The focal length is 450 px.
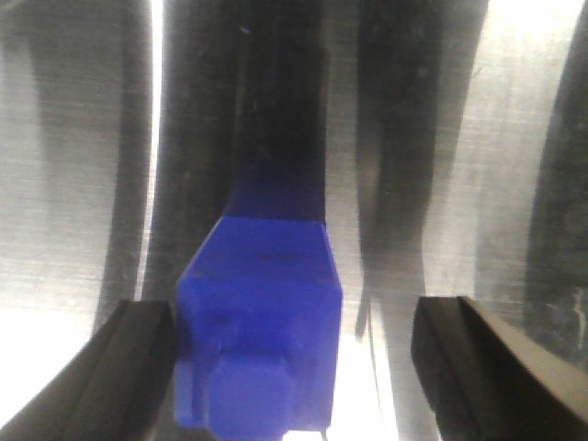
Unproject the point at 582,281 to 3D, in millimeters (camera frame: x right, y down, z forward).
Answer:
(123, 33, 195)

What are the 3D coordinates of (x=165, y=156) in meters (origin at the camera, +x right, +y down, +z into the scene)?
(-0.051, -0.020, 0.185)

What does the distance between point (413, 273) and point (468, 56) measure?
9.0 cm

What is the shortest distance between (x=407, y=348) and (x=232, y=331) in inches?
4.60

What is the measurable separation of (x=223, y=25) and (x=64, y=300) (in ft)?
0.433

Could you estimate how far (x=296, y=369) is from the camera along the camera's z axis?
0.360 feet

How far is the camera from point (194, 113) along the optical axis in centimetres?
18.1

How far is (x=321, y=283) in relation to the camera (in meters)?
0.119

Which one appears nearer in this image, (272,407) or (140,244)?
(272,407)

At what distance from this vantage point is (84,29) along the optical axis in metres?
0.176

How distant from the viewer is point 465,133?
18.3cm

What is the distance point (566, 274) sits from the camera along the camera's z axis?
7.64 inches

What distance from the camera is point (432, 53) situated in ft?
0.582

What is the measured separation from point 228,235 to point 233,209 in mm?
29

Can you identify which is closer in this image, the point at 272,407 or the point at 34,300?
the point at 272,407

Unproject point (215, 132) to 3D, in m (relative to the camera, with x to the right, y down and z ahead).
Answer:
(-0.031, -0.029, 0.183)

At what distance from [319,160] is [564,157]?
0.325 feet

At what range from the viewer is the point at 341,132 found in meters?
0.183

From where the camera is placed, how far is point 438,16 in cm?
17.5

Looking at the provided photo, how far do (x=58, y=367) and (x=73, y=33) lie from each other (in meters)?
0.142
